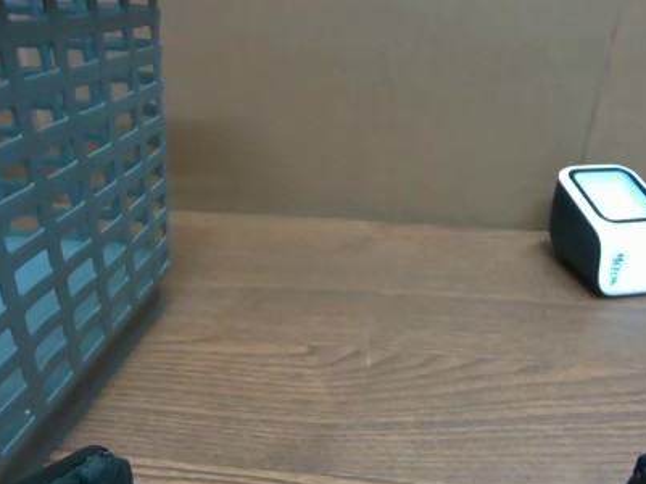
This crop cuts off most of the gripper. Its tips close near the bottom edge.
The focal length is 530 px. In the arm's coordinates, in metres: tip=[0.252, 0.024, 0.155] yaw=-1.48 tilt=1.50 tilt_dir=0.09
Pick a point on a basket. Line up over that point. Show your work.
Basket: pixel (12, 208)
Going straight down, the gripper lands: below the picture
Error right in the picture: about -0.161 m
Error up in the picture: about 0.154 m
Picture right, in the arm's axes = (cos(yaw), sin(yaw)) = (cos(-1.48), sin(-1.48)) = (0.091, -0.996)
Picture up, in the arm's axes = (-sin(yaw), cos(yaw)) = (0.996, 0.091)
Move = error right * picture right + error up * picture up = -0.161 * (0.091, -0.996) + 0.154 * (0.996, 0.091) = (0.139, 0.174) m
Target = tip + move = (0.252, 0.024) + (0.139, 0.174) = (0.391, 0.198) m
Distance to move = sqrt(0.139^2 + 0.174^2) = 0.223 m
Lined up before moving (within 0.02 m)? 0.223 >= 0.02, so no
